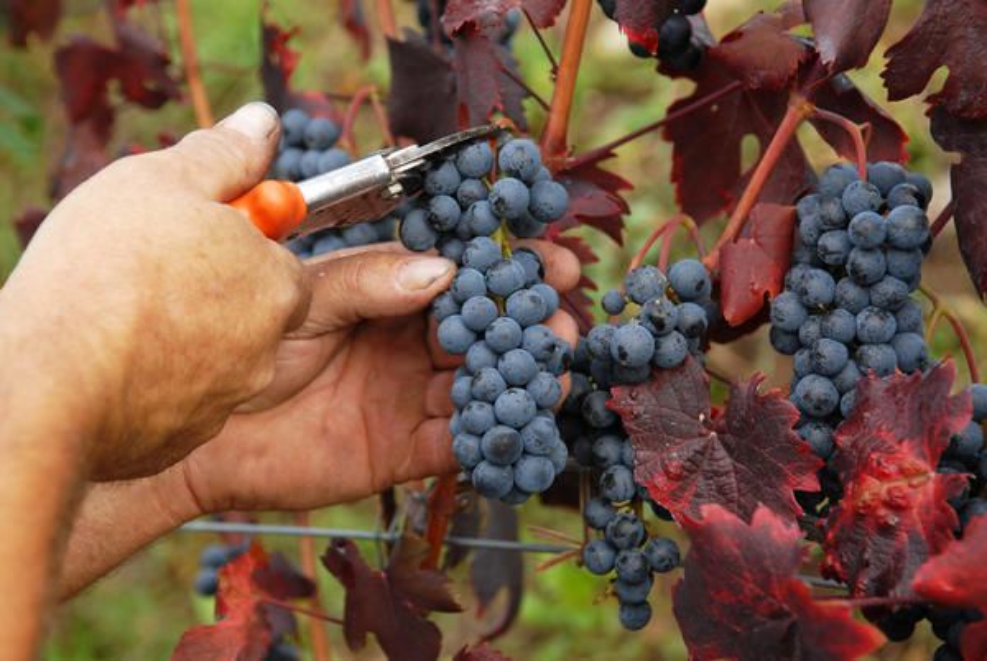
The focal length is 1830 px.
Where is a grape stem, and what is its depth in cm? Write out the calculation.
Pixel: (652, 127)
Edges: (566, 168), (742, 84)
Apparent size = sqrt((742 - 566)^2 + (168 - 84)^2) = 195 px
Real size ≈ 8.3 cm
Depth = focal length * real size / apparent size = 1830 * 8.3 / 195 = 77.9 cm
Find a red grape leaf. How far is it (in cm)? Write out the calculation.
Pixel: (894, 480)
Edges: (866, 596), (920, 374)
Apparent size = sqrt((920 - 866)^2 + (596 - 374)^2) = 228 px
Real size ≈ 7.9 cm
Depth = focal length * real size / apparent size = 1830 * 7.9 / 228 = 63.4 cm
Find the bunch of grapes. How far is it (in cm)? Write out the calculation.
Pixel: (606, 434)
Edges: (622, 622), (652, 267)
Apparent size = sqrt((652 - 622)^2 + (622 - 267)^2) = 356 px
Real size ≈ 13.9 cm
Depth = focal length * real size / apparent size = 1830 * 13.9 / 356 = 71.5 cm
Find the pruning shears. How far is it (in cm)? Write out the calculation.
Pixel: (347, 188)
Edges: (252, 221), (499, 129)
Apparent size = sqrt((499 - 252)^2 + (221 - 129)^2) = 264 px
Real size ≈ 10.1 cm
Depth = focal length * real size / apparent size = 1830 * 10.1 / 264 = 70.0 cm
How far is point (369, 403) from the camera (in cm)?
81.7
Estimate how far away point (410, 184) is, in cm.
71.5
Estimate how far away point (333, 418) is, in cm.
81.6
